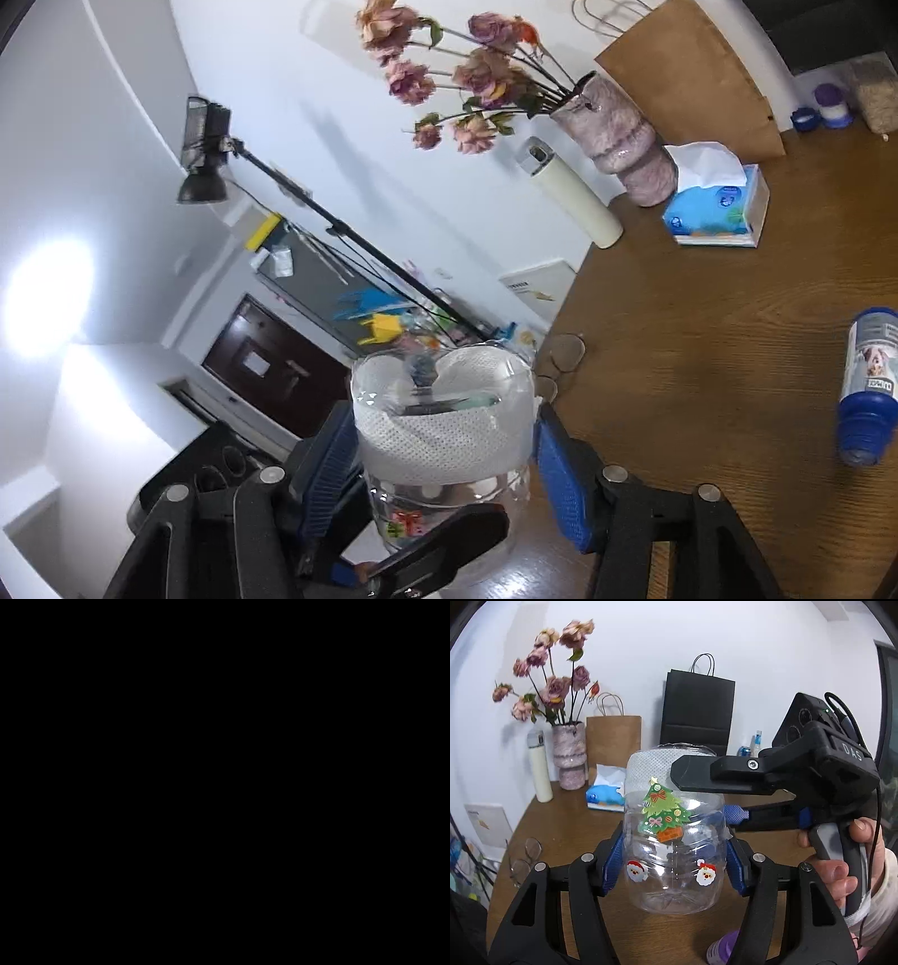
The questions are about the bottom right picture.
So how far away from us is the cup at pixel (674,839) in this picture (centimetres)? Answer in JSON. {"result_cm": 7.7}
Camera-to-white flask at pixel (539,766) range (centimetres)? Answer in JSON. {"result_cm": 42.0}
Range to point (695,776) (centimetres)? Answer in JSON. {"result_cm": 8.3}
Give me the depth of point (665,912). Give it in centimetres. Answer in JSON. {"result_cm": 7.2}
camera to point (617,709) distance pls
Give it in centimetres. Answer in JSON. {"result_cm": 59.4}
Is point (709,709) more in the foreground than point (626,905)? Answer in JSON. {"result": false}
